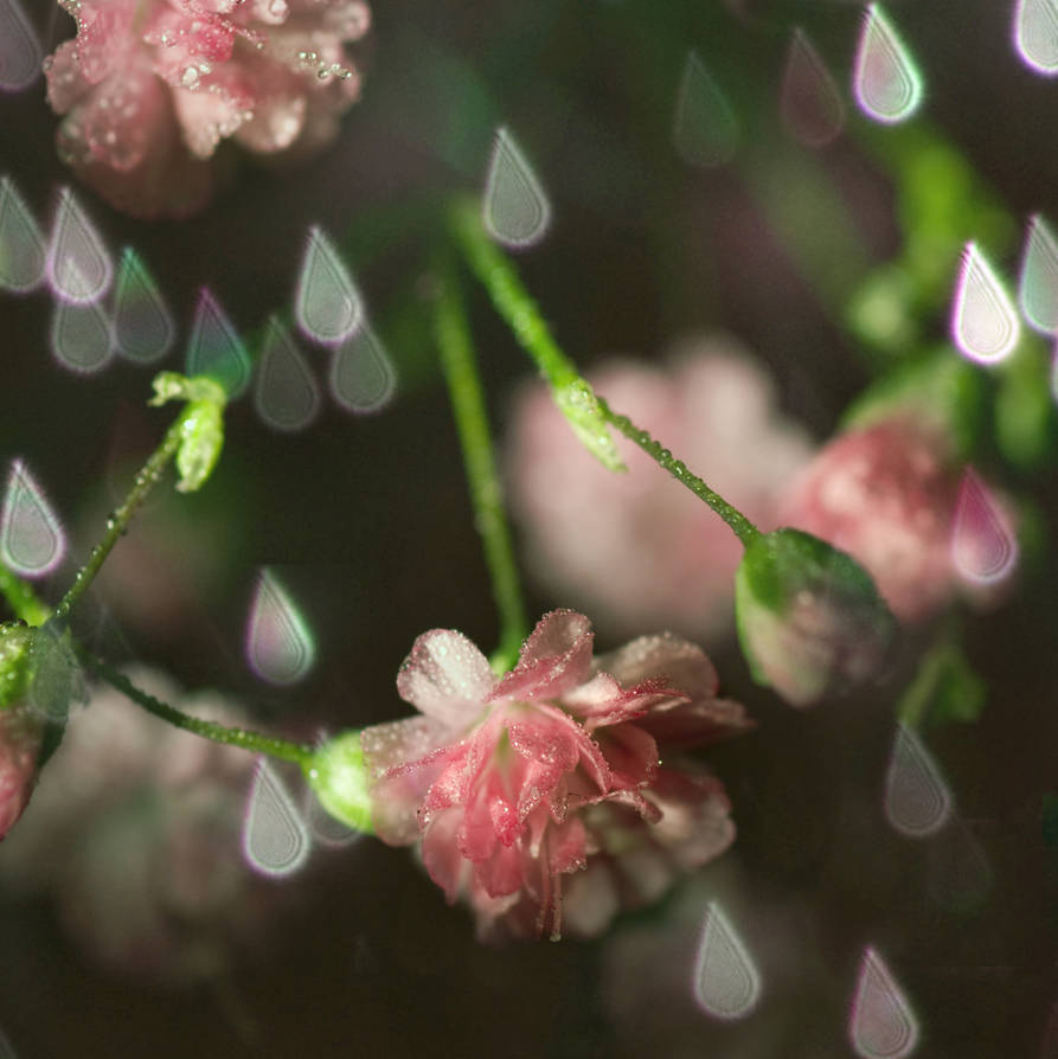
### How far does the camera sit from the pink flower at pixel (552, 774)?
3.5 cm

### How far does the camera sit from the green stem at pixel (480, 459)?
4.7 cm

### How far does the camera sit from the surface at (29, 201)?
4.4 cm

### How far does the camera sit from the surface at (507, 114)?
4.8 cm

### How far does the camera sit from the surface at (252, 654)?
4.9 cm

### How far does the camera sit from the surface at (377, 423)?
5.1 cm

